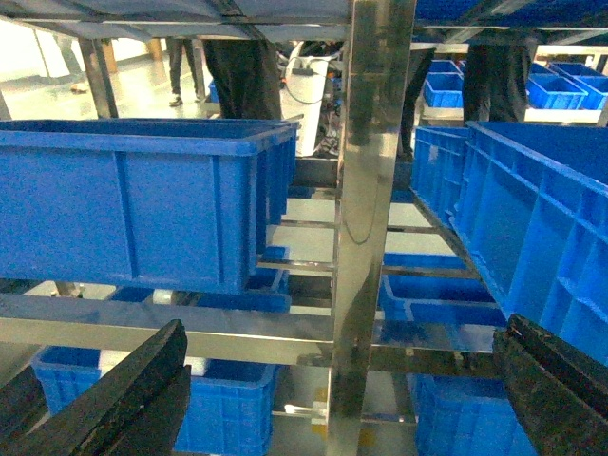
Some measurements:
Operator: is the blue crate at (143, 199) on the gripper's right side
Return a boolean.
Robot: false
Operator: would 200 mm of forward travel leave the gripper short of the blue crate at (143, 199)
Return a boolean.
Robot: true
